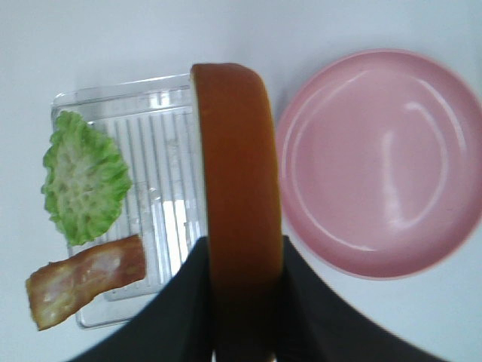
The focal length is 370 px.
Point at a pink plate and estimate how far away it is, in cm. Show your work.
Position in the image: (379, 141)
Edges: (379, 50), (379, 277)
Size in pixels = 277 − 50 = 227 px
Physical size ≈ 20.6 cm
Distance from the camera = focal length × physical size ÷ size in pixels = 370 × 20.6 ÷ 227 = 33.6 cm
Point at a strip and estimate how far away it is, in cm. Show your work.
Position in the image: (62, 286)
Edges: (30, 305), (142, 246)
Size in pixels = √((142 − 30)² + (305 − 246)²) = 127 px
Physical size ≈ 10.7 cm
Distance from the camera = focal length × physical size ÷ size in pixels = 370 × 10.7 ÷ 127 = 31.2 cm
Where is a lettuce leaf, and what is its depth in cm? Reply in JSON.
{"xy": [86, 186], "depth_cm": 33.7}
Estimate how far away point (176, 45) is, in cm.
36.5
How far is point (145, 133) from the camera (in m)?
0.36
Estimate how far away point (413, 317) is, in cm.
36.7
